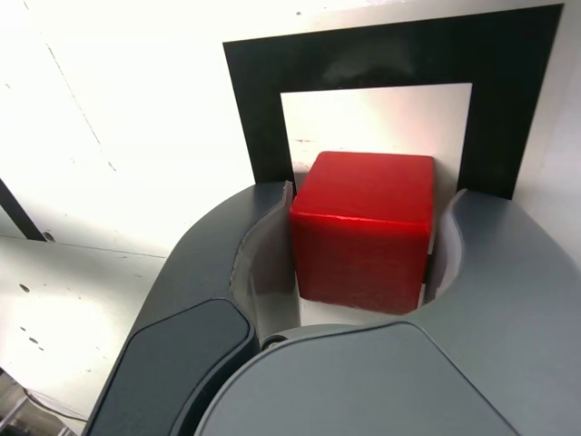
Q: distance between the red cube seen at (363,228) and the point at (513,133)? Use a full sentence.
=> The point at (513,133) lies at a distance from the red cube seen at (363,228) of about 6 cm.
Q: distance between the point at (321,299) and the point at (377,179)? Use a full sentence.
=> The point at (377,179) lies at a distance from the point at (321,299) of about 4 cm.
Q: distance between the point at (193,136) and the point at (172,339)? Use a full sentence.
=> The point at (172,339) lies at a distance from the point at (193,136) of about 10 cm.
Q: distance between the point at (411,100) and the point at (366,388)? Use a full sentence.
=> The point at (366,388) lies at a distance from the point at (411,100) of about 9 cm.
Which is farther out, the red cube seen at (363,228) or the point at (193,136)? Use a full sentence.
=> Checking the red cube seen at (363,228) against the point at (193,136), the farther from the camera turns out to be the point at (193,136).
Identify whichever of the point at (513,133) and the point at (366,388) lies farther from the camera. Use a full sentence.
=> Measured from the camera, the farther of the point at (513,133) and the point at (366,388) is the point at (513,133).
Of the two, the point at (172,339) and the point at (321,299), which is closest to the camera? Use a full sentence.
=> In the comparison between the point at (172,339) and the point at (321,299), the closer to the camera is the point at (172,339).
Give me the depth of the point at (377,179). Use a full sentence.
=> In this image, the depth of the point at (377,179) is roughly 11 cm.
